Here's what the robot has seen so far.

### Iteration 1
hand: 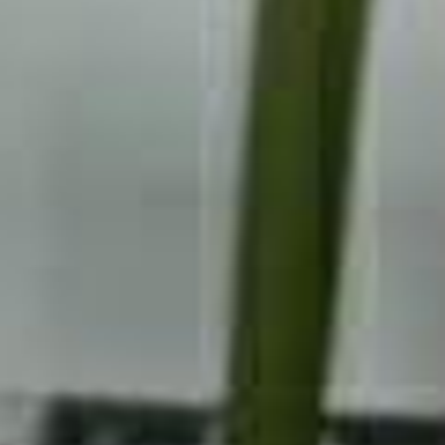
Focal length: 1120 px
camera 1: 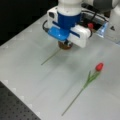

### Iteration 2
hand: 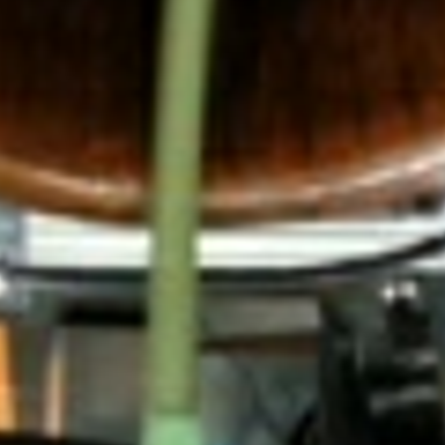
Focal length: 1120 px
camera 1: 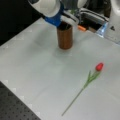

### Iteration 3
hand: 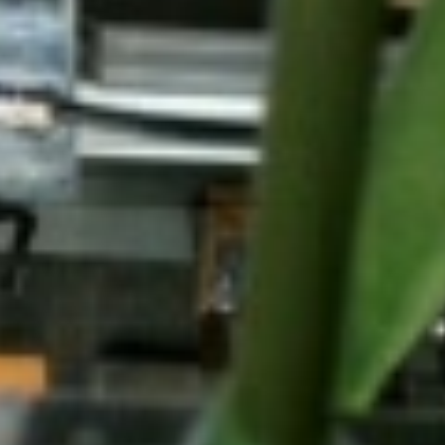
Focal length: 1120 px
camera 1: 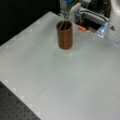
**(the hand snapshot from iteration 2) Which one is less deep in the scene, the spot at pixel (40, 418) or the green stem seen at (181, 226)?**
the green stem seen at (181, 226)

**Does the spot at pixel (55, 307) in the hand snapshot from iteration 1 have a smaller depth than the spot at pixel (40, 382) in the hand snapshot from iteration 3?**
yes

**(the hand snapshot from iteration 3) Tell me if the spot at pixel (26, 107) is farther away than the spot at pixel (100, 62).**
no

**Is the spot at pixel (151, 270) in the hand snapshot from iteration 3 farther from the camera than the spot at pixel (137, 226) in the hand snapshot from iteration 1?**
yes

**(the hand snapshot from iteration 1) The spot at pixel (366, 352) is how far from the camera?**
26.6 cm

